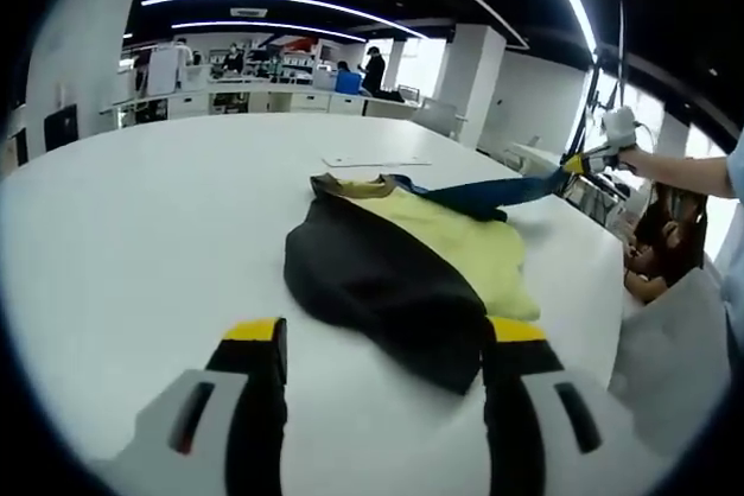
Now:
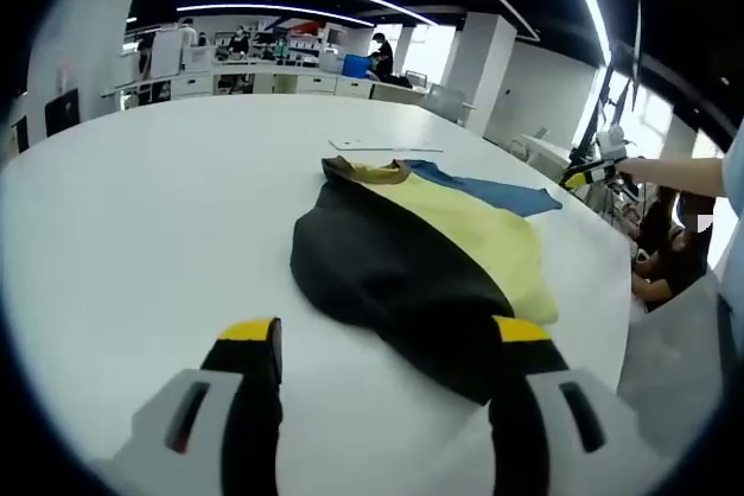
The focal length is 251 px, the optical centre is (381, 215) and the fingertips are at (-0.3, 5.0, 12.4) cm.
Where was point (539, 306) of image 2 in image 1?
[516, 305]
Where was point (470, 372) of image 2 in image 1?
[452, 369]
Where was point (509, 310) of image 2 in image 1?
[483, 310]
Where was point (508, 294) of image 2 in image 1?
[482, 295]
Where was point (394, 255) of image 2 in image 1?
[378, 263]
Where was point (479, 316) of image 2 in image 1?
[458, 315]
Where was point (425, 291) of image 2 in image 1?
[407, 294]
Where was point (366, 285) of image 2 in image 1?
[353, 291]
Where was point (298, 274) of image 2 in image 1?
[290, 282]
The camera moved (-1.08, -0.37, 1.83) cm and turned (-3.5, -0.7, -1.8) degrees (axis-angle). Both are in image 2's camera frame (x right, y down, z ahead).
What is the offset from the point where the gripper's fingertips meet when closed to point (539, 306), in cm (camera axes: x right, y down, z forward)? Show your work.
Same point in image 1: (516, 305)
Lens distortion: too large to triangulate
Depth ≈ 16.8 cm
Right of the camera ≈ 13.2 cm
Down from the camera ≈ 7.6 cm
From the fingertips = (right, down, depth) - fingertips = (13.2, 7.6, 16.8) - (-0.3, 5.0, 12.4) = (13.5, 2.6, 4.4) cm
Between the fingers? no
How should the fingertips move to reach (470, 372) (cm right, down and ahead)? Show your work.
Same point in image 1: (452, 369)
Lens distortion: too large to triangulate
Depth ≈ 14.3 cm
Right of the camera ≈ 6.3 cm
Down from the camera ≈ 11.1 cm
From the fingertips = (right, down, depth) - fingertips = (6.3, 11.1, 14.3) - (-0.3, 5.0, 12.4) = (6.6, 6.1, 1.9) cm
Between the fingers? no
